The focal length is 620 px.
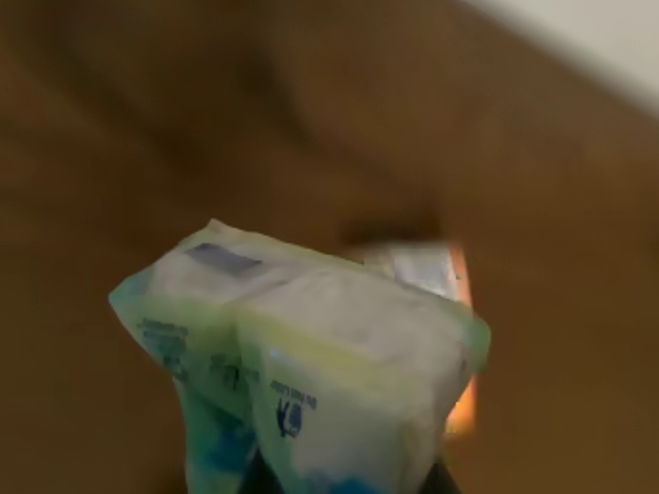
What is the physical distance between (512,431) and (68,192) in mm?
248

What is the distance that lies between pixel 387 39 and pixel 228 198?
10.7cm

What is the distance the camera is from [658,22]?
324 millimetres

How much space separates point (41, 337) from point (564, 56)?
30.5cm

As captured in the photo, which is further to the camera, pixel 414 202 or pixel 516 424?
pixel 516 424

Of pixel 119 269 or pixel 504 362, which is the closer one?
pixel 119 269

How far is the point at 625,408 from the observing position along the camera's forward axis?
0.388m

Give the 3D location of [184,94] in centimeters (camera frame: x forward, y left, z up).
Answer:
(22.2, 5.1, 5.4)

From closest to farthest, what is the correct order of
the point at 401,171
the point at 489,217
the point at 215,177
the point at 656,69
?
the point at 215,177
the point at 401,171
the point at 489,217
the point at 656,69

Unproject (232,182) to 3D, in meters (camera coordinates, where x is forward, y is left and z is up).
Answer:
(0.233, 0.036, 0.024)

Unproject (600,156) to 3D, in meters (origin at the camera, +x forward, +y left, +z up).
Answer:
(0.373, -0.163, 0.054)

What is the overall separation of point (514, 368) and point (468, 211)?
0.290ft

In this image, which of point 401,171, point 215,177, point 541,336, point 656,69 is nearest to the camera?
point 215,177

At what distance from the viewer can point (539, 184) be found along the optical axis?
1.111 ft

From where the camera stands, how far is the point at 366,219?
270mm

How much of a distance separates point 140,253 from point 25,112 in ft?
0.187

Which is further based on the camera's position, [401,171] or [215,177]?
[401,171]

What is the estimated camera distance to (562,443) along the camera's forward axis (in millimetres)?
349

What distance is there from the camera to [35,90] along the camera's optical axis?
0.194 meters

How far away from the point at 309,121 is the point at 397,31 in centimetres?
6.6

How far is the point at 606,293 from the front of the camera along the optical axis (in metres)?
0.375

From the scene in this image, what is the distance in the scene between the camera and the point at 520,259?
0.329m

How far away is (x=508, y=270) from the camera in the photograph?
32.4 centimetres
